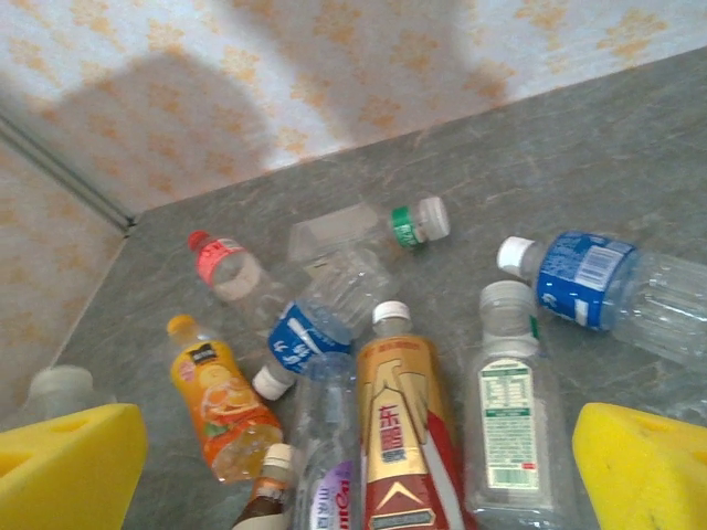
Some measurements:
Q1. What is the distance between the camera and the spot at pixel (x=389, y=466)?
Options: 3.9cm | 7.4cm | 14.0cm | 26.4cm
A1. 26.4cm

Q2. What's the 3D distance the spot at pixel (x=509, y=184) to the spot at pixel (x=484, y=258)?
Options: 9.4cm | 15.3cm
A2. 9.4cm

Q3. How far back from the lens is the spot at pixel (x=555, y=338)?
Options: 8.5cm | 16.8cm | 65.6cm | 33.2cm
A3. 33.2cm

